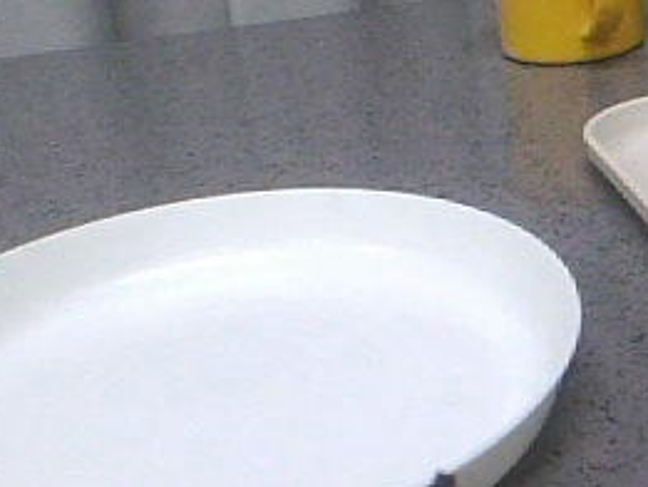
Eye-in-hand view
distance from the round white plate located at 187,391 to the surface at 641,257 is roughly 14cm
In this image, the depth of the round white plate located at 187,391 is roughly 32cm.
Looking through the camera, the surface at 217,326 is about 35cm away.
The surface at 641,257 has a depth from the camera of 35cm.
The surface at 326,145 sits 50cm from the camera.
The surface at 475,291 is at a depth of 33cm.
